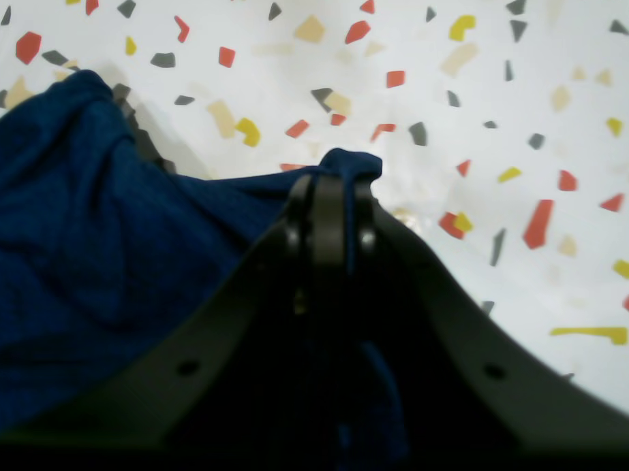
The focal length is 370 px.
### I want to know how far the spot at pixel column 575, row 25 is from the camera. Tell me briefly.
The depth is 15.0 cm.

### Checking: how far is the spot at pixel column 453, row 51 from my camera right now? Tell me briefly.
Roughly 15.4 cm.

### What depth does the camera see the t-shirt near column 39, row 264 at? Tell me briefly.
It's 14.1 cm away.

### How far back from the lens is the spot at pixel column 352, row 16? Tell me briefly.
It's about 16.0 cm away.

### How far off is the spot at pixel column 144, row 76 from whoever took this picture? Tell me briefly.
The depth is 16.7 cm.

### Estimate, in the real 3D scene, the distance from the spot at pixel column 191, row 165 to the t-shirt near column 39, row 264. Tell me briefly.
Around 6.5 cm.

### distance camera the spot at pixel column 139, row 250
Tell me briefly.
13.5 cm.

